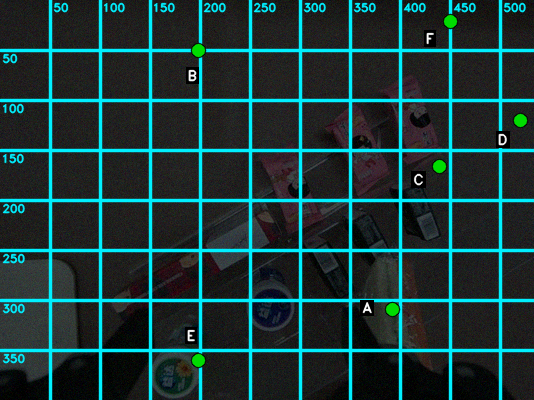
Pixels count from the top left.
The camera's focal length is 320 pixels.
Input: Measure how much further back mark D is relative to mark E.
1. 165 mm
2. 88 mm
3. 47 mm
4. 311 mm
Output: 1
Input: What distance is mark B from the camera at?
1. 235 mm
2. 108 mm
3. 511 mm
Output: 3
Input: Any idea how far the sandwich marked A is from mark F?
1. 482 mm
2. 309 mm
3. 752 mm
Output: 1
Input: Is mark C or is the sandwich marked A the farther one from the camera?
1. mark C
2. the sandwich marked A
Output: 1
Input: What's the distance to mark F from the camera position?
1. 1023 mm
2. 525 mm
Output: 2
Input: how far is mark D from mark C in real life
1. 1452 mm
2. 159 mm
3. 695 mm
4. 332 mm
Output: 2
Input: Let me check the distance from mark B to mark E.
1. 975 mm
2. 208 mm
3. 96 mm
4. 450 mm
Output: 4
